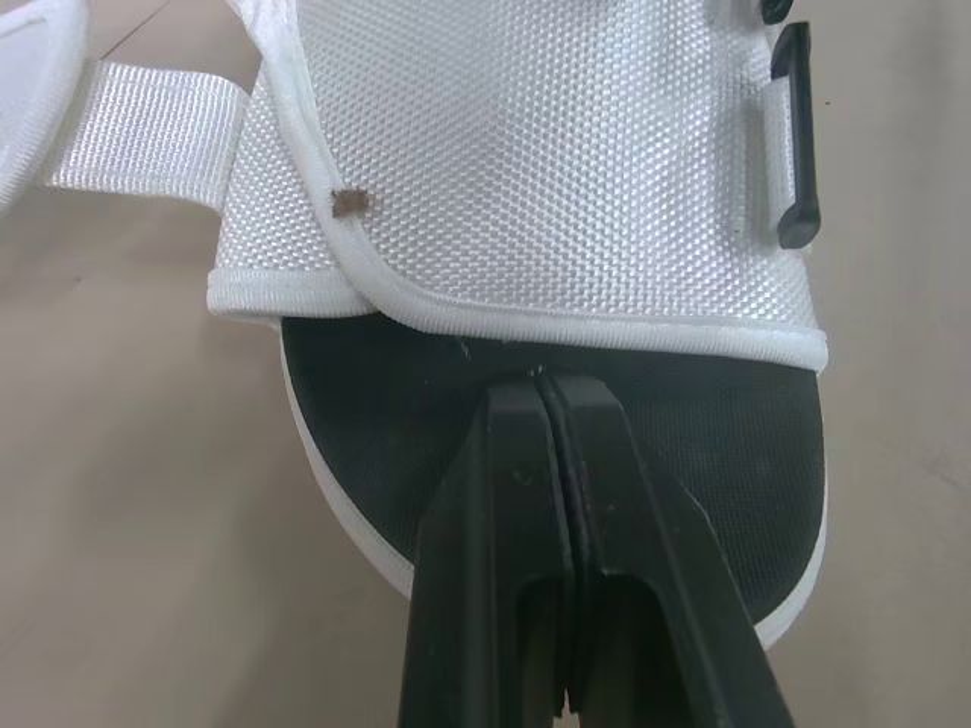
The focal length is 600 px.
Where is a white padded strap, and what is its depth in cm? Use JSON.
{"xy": [153, 132], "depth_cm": 11.7}
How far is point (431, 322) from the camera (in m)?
0.10
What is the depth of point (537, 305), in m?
0.10
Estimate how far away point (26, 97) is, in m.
0.11
